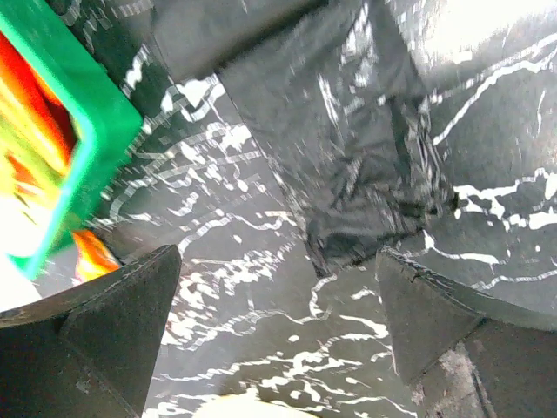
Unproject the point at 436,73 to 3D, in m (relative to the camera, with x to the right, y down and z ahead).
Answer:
(0.086, -0.076, 0.185)

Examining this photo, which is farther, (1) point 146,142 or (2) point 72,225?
(2) point 72,225

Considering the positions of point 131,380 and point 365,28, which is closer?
point 131,380

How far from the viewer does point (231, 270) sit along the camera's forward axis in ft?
1.01

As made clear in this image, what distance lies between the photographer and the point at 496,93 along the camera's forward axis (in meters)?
0.18

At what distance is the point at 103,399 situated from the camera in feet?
0.28

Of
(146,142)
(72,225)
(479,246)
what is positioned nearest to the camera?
(479,246)

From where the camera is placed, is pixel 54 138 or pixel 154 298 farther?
pixel 54 138

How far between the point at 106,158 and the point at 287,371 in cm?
25.0

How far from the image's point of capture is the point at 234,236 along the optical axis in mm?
291

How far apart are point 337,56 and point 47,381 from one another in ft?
0.67

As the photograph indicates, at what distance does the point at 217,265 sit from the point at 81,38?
0.758ft

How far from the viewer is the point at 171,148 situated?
11.37 inches

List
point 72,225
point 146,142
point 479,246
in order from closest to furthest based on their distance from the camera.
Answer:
point 479,246, point 146,142, point 72,225

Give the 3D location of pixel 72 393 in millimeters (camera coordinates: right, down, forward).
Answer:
(-45, 39, 73)

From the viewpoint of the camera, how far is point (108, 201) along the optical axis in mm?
353

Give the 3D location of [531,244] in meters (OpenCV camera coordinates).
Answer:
(0.145, 0.018, 0.193)

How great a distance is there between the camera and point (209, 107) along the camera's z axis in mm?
258

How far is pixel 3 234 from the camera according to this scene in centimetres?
34.7

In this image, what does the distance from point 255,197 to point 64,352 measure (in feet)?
0.67

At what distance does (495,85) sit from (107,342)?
0.21 m

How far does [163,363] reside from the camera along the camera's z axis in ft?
1.37

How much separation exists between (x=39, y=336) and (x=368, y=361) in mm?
261
